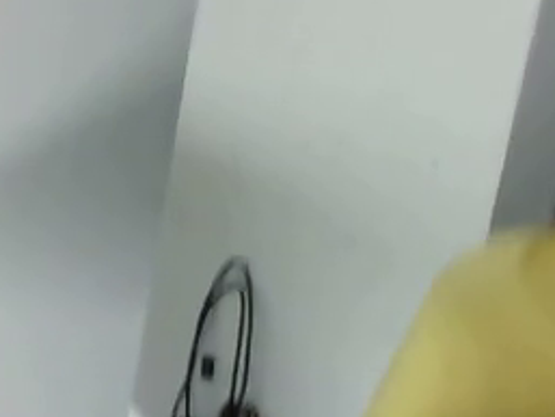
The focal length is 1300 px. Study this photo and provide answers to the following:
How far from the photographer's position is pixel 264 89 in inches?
37.29

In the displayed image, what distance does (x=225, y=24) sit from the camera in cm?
105.1

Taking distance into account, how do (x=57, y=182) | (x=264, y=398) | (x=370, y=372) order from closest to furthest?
(x=370, y=372), (x=264, y=398), (x=57, y=182)

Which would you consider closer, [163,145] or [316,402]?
[316,402]

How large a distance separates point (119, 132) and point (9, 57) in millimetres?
135

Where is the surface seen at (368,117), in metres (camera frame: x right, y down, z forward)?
(0.053, -0.053, 0.768)

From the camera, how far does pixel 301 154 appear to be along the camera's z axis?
0.861 meters

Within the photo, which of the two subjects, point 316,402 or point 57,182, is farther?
point 57,182

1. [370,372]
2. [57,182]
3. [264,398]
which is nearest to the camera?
[370,372]

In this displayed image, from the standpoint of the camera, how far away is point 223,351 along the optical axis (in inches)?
37.72

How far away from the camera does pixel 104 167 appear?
4.390 ft

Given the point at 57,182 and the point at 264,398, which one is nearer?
the point at 264,398

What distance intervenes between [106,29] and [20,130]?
0.435ft

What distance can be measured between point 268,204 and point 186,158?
8.50 inches

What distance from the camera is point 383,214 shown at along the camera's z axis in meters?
0.731

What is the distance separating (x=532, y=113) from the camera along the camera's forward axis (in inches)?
24.42

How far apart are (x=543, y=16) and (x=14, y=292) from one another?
2.759 ft

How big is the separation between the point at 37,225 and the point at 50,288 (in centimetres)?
7.0

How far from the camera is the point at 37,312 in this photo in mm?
1349

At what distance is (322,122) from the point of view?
0.832 m

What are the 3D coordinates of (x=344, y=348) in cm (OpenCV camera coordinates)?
(3.9, 8.2, 76.0)

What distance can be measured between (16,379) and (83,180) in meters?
0.224

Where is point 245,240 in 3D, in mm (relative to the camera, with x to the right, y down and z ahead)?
(-23, 24, 946)
